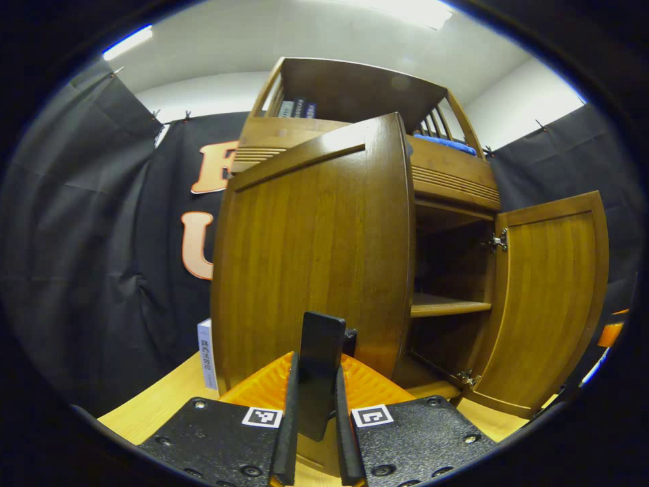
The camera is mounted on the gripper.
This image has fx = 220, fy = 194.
How far back from the lens is the point at (305, 262), in cm? Write numbers in words.
Nineteen centimetres

What's the distance to the point at (373, 105) from the camera position, in cm? Write numbers in words.
Sixty-seven centimetres

Range to the point at (196, 333), in cm? Write numbers in words.
Seventy-three centimetres

How far from the point at (196, 333) is the point at (426, 97), in cm? Write numbers in words.
One hundred forty-two centimetres

Which lies at a shorter distance from the camera: the point at (335, 247) or the point at (426, 97)?
The point at (335, 247)

From where this photo was taken, how far away is the point at (442, 327), in cm? Write numbers in words.
Fifty centimetres

